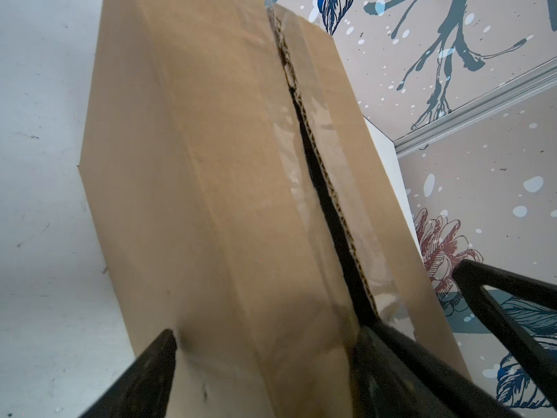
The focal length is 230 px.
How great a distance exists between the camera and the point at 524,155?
22.82 inches

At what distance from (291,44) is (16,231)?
0.660 ft

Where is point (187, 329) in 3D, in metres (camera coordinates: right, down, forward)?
(-0.033, 0.041, 0.084)

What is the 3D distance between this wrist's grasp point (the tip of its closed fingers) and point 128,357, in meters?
0.135

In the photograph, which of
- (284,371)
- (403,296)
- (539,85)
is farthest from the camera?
(539,85)

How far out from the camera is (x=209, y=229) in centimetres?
6.4

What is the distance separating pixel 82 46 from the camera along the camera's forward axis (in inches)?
7.93

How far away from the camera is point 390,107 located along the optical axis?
67.4 cm

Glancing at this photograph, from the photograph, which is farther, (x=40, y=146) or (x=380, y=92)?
(x=380, y=92)

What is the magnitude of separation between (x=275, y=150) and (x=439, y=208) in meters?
0.749

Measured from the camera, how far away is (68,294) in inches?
6.01

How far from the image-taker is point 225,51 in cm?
8.8

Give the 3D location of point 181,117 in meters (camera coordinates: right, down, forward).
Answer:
(-0.030, -0.026, 0.069)

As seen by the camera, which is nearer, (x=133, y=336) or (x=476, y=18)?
(x=133, y=336)

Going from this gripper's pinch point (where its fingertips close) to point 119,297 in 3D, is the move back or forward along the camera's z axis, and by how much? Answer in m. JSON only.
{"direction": "forward", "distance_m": 0.067}

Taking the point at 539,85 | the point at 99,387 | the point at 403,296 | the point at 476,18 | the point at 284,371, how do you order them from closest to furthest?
the point at 284,371 → the point at 403,296 → the point at 99,387 → the point at 476,18 → the point at 539,85

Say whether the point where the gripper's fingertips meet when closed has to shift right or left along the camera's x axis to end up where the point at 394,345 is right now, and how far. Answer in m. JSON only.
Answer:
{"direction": "right", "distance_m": 0.048}

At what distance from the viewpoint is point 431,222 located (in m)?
0.695

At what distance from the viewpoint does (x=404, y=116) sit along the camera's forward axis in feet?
2.297

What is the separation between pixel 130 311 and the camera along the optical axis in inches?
5.75

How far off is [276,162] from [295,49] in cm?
6.5

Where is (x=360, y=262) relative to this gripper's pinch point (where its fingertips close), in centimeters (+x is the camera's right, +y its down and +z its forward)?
(4.1, -2.8, 0.6)

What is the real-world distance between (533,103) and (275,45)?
784mm

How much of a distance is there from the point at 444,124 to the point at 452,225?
0.275 metres

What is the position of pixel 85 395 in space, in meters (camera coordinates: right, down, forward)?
(-0.125, 0.113, 0.146)

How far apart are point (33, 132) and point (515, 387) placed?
851 mm

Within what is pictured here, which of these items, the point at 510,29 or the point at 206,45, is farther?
the point at 510,29
